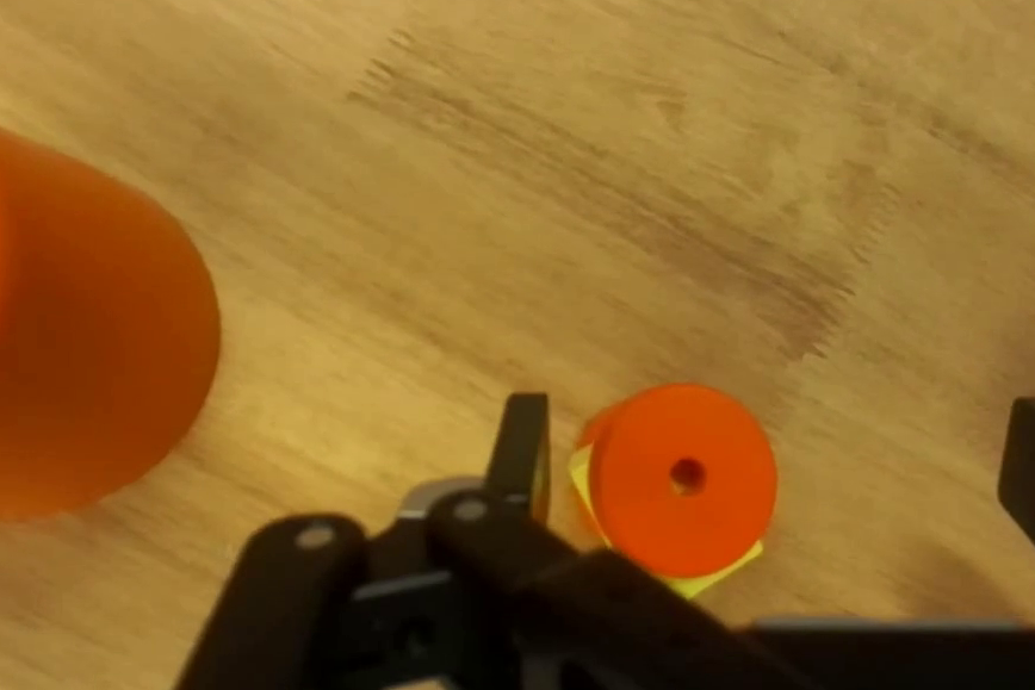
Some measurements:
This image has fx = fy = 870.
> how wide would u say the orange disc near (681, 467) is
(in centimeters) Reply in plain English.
Edge to edge, the orange disc near (681, 467) spans 3.6 centimeters.
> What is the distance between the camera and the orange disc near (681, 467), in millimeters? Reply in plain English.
The orange disc near (681, 467) sits 169 millimeters from the camera.
